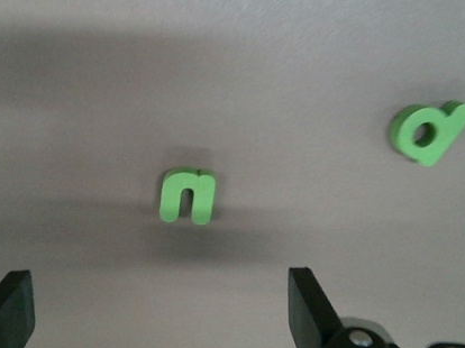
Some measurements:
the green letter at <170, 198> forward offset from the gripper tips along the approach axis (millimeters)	29
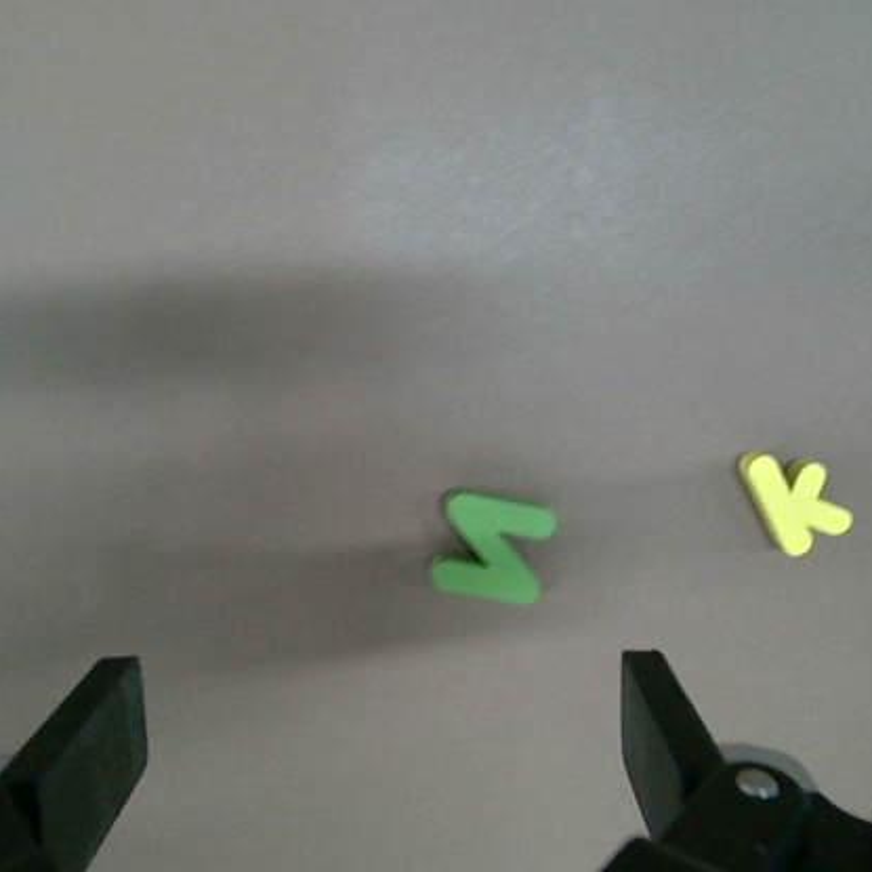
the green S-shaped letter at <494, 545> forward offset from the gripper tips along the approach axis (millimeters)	70
